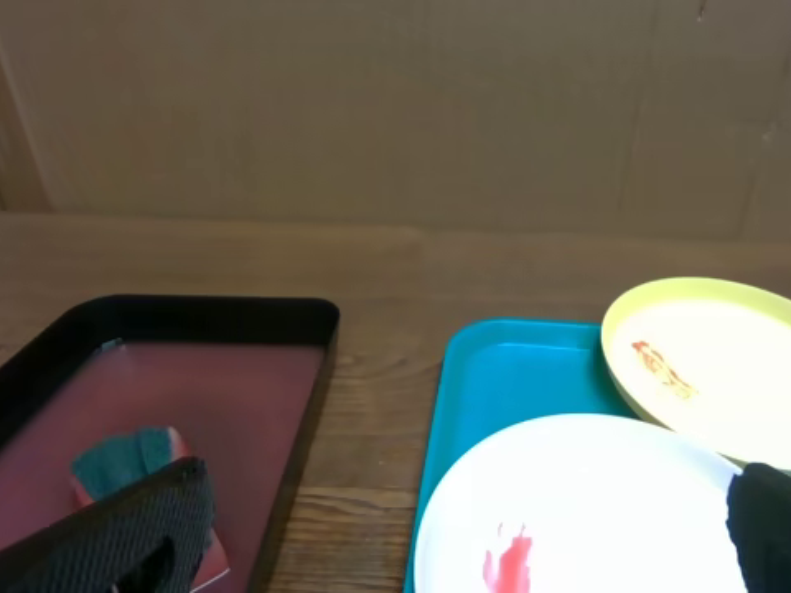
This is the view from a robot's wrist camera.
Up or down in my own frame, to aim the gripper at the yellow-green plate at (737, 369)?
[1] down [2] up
1

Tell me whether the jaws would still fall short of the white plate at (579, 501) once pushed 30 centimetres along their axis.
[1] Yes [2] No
2

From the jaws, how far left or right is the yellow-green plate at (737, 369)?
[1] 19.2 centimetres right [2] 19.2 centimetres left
1

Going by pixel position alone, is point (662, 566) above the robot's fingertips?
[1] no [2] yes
1

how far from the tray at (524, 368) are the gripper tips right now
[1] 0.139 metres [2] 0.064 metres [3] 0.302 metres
3

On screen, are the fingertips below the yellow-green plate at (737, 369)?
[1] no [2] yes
2

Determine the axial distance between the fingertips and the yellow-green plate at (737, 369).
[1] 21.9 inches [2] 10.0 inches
2

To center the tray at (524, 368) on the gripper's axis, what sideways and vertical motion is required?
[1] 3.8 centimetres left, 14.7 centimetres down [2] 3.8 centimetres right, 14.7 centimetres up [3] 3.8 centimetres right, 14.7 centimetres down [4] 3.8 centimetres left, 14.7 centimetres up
3

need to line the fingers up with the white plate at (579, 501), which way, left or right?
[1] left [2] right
2

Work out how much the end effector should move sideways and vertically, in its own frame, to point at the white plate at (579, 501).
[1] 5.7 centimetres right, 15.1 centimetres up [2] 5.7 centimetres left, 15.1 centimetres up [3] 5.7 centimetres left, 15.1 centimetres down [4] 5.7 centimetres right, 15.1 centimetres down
4

